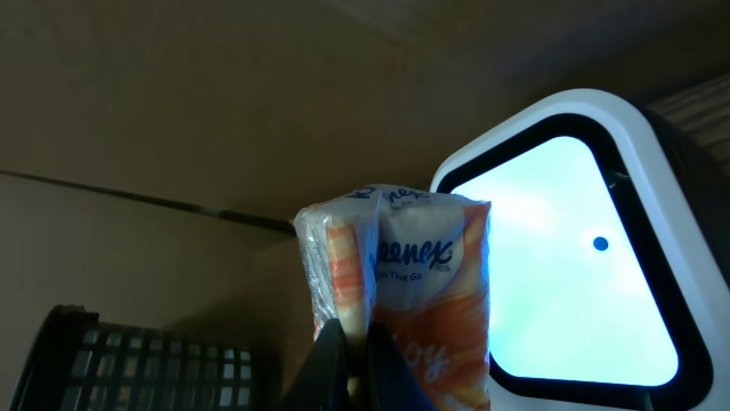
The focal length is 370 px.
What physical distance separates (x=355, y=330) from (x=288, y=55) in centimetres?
14.1

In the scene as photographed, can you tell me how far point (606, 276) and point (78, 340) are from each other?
0.53m

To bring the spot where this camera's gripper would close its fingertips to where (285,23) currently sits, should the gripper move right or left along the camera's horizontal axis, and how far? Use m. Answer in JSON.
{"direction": "left", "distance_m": 0.032}

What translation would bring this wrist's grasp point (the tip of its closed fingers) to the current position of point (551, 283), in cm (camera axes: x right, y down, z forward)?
(6.1, -0.9, 2.4)

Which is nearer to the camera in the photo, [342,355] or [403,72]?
[342,355]

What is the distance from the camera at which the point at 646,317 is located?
99mm

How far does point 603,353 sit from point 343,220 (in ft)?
0.29

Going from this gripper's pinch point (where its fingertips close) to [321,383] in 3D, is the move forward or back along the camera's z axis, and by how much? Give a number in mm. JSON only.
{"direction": "back", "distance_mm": 32}

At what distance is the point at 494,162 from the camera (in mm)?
133

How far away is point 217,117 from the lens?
0.857 ft

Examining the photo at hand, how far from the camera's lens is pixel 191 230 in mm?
820

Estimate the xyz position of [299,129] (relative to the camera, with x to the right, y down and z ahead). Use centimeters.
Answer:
(-4.5, -5.3, 26.5)

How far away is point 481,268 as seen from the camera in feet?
0.32

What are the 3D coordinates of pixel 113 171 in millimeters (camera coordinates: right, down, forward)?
(-313, -40, 462)

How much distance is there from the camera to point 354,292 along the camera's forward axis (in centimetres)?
8.4

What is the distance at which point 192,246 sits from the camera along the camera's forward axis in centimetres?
81.7

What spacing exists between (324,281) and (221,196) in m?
0.50

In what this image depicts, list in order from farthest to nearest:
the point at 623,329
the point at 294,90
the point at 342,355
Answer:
the point at 294,90
the point at 623,329
the point at 342,355

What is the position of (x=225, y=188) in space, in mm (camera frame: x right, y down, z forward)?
(-183, -20, 495)

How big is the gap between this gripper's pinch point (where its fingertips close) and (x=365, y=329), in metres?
0.01

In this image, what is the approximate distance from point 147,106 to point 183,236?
2.043 feet

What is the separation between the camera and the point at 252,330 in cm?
70.5

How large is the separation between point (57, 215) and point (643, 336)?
914mm

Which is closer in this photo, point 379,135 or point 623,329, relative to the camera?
point 623,329

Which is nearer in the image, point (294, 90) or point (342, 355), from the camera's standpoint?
point (342, 355)

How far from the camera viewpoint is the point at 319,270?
9.2cm

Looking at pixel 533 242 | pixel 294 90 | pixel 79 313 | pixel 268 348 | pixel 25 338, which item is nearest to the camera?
pixel 533 242
